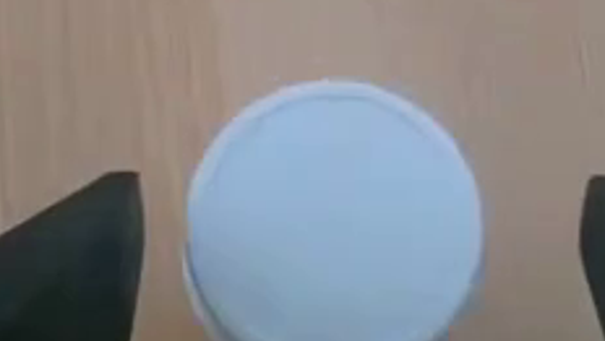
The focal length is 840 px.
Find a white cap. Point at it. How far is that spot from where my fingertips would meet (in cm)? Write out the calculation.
Where the fingertips would meet: at (367, 229), depth ≈ 10.9 cm
White cap: at (335, 219), depth ≈ 9.9 cm
Ahead = object depth − fingertip depth = 9.9 − 10.9 = -1.0 cm
Right of the fingertips ≈ -0.5 cm
Down from the fingertips ≈ -0.3 cm
Total distance = √(ahead² + right² + down²) = √((-1.0)² + (-0.5)² + (-0.3)²) = 1.2 cm
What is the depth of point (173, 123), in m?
0.176
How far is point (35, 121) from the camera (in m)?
0.176
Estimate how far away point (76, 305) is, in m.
0.081
